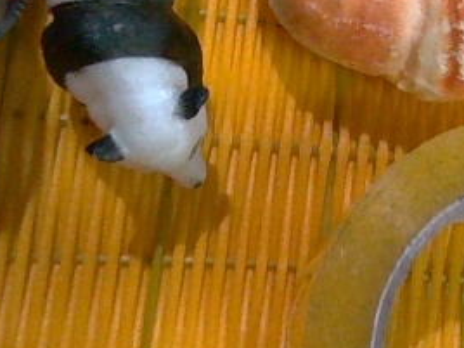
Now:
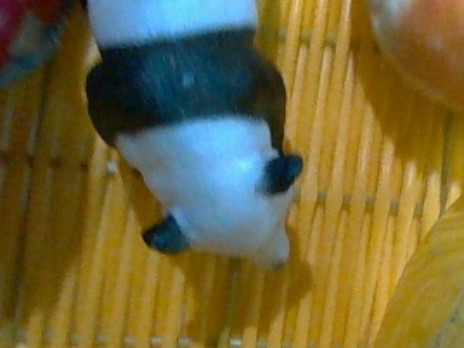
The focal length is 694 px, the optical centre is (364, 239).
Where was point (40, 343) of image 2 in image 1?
[5, 260]
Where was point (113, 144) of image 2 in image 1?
[63, 85]
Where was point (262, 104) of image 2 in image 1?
[178, 52]
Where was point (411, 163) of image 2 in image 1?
[308, 114]
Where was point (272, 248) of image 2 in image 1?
[190, 167]
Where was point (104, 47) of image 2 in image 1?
[54, 6]
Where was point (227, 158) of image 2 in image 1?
[150, 87]
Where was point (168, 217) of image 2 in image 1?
[106, 136]
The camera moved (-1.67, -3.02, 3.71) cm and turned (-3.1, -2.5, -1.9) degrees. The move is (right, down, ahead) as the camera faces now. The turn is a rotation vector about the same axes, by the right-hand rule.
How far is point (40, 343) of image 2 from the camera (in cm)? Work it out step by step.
In image 1: (5, 260)
Lens distortion: small
Without the rotation = (5, 260) rotated by (3.1, 2.5, 1.9) degrees = (43, 211)
Disparity in y = 211 - 343 = -132 px
Pixels from centre = 211 - 239 = -28 px
Depth = (focal length * move down - pixels from centre * move ahead) / disparity = (694 * (-3.02) - (-28) * 3.71) / (-132) = (-2095.88 - (-103.88)) / (-132) = -1992 / (-132) = 15.1 cm
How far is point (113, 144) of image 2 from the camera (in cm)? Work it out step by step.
In image 1: (63, 85)
Lens distortion: small
Without the rotation = (63, 85) rotated by (3.1, 2.5, 1.9) degrees = (100, 39)
Disparity in y = 39 - 144 = -105 px
Pixels from centre = 39 - 239 = -200 px
Depth = (focal length * move down - pixels from centre * move ahead) / disparity = (694 * (-3.02) - (-200) * 3.71) / (-105) = (-2095.88 - (-742)) / (-105) = -1353.88 / (-105) = 12.9 cm
